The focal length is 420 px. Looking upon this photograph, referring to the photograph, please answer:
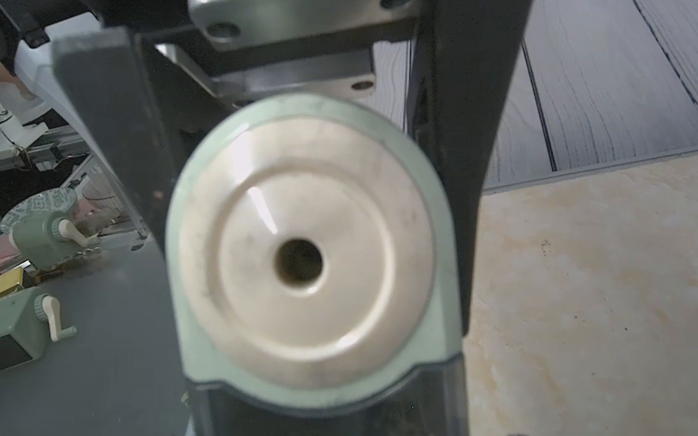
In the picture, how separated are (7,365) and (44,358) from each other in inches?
1.57

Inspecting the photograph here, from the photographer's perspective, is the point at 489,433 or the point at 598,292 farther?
the point at 598,292

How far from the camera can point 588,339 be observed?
0.386m

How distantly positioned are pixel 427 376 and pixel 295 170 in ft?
0.146

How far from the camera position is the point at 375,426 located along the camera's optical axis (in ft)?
0.276

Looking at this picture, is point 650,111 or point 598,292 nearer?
point 598,292

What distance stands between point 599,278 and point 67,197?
747mm

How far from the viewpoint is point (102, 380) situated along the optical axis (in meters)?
0.456

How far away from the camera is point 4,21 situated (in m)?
0.263

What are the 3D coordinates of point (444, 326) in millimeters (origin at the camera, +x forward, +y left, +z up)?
(80, -18, -19)

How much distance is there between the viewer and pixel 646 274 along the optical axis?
0.427 meters

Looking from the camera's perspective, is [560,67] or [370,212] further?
[560,67]

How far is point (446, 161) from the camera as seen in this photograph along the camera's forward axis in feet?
0.305

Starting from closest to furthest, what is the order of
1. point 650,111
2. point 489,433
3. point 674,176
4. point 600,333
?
point 489,433, point 600,333, point 674,176, point 650,111

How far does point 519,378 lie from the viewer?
0.372m

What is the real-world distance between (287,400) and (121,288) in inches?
22.36

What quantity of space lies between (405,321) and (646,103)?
26.27 inches

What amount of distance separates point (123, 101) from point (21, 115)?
1202 mm

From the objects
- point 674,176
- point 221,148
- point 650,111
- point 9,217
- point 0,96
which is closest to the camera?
point 221,148

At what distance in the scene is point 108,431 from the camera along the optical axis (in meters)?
0.409

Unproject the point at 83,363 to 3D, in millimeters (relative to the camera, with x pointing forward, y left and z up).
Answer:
(477, 305, -156)

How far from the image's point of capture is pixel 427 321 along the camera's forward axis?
79 mm

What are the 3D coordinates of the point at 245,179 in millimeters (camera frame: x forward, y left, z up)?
(74, 19, 6)
